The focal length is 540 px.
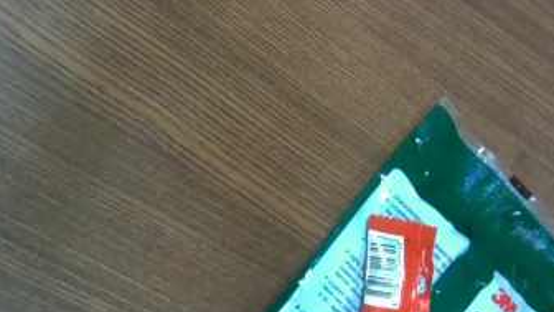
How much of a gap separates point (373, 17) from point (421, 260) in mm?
116

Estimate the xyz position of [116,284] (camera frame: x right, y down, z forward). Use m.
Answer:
(-0.069, 0.055, 0.219)

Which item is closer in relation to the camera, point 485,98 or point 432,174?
point 432,174

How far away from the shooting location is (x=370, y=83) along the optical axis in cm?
26.9

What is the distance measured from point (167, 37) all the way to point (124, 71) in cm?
2.5

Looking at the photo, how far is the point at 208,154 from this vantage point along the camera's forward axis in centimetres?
23.8

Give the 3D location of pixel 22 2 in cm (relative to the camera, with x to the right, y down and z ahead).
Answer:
(-10.5, -6.4, 21.5)

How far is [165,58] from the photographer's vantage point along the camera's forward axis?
234 mm

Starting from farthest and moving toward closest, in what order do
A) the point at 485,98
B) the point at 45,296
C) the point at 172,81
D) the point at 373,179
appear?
the point at 485,98 → the point at 373,179 → the point at 172,81 → the point at 45,296

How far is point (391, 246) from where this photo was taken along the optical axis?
0.796 ft

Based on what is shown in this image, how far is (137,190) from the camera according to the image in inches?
8.88

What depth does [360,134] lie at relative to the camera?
265mm

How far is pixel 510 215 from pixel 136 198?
0.18 meters

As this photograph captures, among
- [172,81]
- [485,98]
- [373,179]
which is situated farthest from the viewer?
[485,98]

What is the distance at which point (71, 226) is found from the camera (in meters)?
0.21

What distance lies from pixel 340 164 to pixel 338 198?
0.02 metres

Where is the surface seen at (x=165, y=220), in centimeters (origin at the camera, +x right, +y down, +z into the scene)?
(-4.9, 2.8, 22.9)

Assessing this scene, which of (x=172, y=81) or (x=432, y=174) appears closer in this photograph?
(x=172, y=81)

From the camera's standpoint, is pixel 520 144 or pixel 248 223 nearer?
pixel 248 223

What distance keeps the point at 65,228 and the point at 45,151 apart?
34 mm

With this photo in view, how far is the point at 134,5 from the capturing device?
23.1 centimetres

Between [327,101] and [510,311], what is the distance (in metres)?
0.14

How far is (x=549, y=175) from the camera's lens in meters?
0.30
